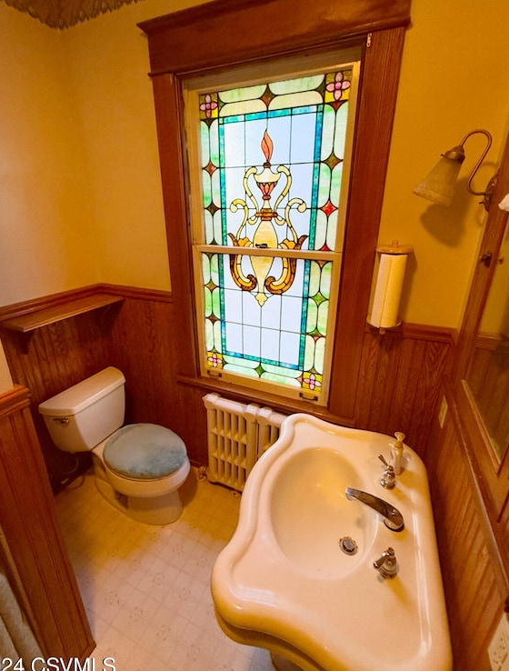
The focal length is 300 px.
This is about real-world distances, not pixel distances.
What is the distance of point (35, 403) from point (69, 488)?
2.13 ft

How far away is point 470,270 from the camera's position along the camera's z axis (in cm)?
101

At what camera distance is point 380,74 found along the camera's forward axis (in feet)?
2.93

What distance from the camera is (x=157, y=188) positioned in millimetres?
1344

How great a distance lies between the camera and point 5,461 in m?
0.82

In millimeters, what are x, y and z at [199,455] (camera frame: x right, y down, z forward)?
(-343, 730, 1872)

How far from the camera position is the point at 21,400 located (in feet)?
2.62

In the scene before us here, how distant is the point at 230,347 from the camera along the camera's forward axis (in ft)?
5.17

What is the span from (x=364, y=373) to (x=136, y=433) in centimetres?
124

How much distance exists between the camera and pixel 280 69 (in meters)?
1.04

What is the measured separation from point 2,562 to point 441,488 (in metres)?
1.31

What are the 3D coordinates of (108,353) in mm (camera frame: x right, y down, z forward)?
(-924, 104, 1861)

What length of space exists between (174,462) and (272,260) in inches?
43.0

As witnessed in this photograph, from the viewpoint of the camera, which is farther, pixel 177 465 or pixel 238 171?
pixel 177 465

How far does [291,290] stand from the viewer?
1331 mm

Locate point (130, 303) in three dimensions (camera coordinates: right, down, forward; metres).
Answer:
(-0.71, -0.19, 1.67)

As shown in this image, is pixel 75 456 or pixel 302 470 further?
pixel 75 456

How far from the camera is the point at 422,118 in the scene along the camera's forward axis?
907mm

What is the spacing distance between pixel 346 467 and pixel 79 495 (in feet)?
5.36

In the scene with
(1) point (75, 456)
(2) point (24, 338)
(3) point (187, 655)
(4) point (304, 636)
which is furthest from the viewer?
(1) point (75, 456)

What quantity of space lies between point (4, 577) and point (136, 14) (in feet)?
6.51

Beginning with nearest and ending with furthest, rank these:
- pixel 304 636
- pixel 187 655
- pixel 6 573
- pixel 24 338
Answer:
pixel 304 636, pixel 6 573, pixel 187 655, pixel 24 338

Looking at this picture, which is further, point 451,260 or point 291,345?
point 291,345
